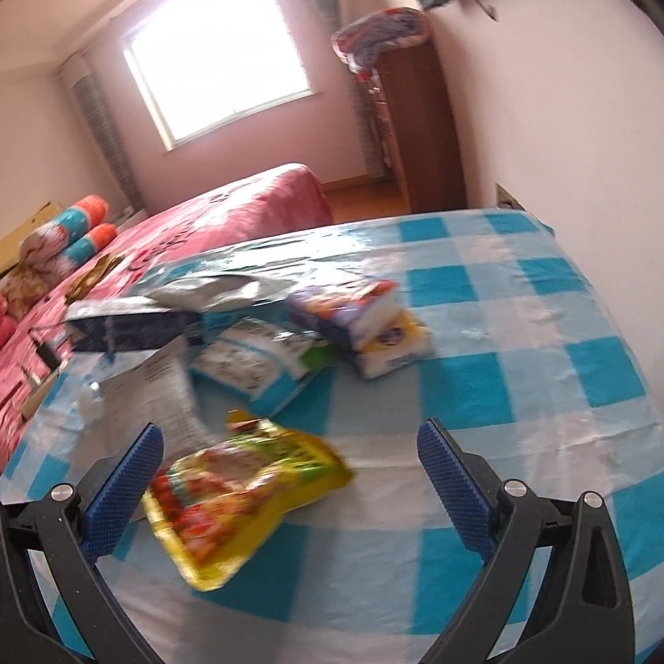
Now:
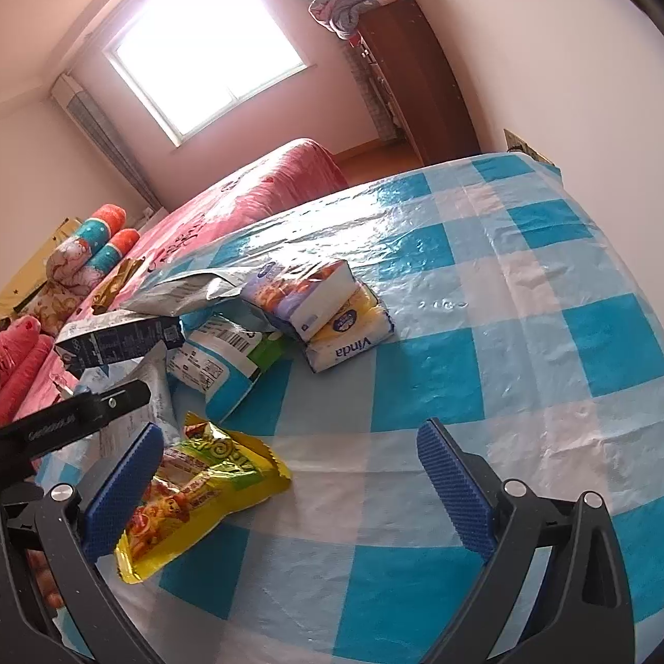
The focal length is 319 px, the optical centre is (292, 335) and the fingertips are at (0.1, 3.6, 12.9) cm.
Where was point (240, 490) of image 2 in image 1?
[304, 485]
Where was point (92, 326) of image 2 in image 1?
[106, 309]
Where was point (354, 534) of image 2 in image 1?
[419, 520]
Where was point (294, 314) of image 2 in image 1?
[353, 325]
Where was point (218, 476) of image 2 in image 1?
[287, 471]
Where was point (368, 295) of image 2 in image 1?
[412, 316]
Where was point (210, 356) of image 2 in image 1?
[259, 355]
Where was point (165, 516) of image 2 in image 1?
[237, 513]
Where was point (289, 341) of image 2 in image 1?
[335, 350]
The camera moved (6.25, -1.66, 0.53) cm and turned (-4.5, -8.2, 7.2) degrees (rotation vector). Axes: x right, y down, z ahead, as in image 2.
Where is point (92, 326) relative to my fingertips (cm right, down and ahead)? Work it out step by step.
Same point in image 1: (106, 309)
Lens distortion: too large to triangulate
Depth by eye ≈ 26.6 cm
Right of the camera ≈ -19.5 cm
Down from the camera ≈ -0.9 cm
From the fingertips = (right, down, depth) − fingertips = (-19.5, -0.9, 26.6) − (0.1, 3.6, 12.9) = (-19.6, -4.5, 13.7) cm
Between the fingers? no
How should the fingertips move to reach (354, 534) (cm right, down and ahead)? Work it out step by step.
Same point in image 1: (419, 520)
Lens distortion: too large to triangulate
Depth by eye ≈ 11.8 cm
Right of the camera ≈ 2.7 cm
Down from the camera ≈ 8.7 cm
From the fingertips = (right, down, depth) − fingertips = (2.7, 8.7, 11.8) − (0.1, 3.6, 12.9) = (2.6, 5.1, -1.1) cm
Between the fingers? no
